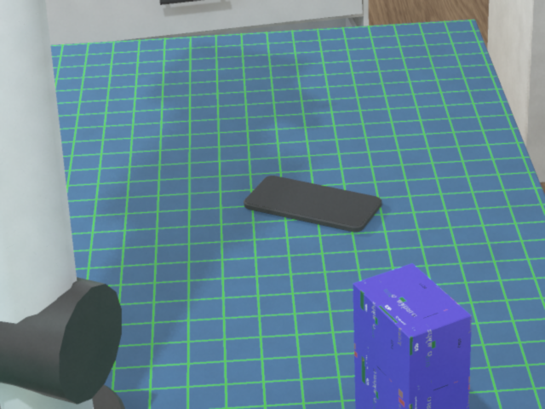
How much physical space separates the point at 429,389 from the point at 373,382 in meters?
0.067

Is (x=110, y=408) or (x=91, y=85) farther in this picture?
(x=91, y=85)

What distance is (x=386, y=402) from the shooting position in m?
1.282

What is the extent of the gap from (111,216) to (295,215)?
21.6 cm

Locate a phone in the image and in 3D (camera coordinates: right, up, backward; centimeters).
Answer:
(313, 203), at (4.8, 0.1, -171.0)

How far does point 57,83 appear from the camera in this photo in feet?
6.655

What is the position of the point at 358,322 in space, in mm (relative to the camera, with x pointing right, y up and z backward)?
(75, -103, -1287)

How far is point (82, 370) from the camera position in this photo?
4.175 feet

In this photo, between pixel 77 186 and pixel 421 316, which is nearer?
pixel 421 316

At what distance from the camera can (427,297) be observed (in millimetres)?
1251

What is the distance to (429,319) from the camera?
1225 mm

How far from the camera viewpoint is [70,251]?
4.118ft

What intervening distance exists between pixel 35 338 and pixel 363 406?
0.303m

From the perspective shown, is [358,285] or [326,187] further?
[326,187]

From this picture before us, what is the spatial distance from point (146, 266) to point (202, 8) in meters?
1.041

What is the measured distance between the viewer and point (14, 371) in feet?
4.129

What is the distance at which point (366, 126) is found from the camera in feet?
6.170

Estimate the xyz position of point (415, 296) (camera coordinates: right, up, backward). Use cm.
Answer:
(12.1, -7.8, -125.4)
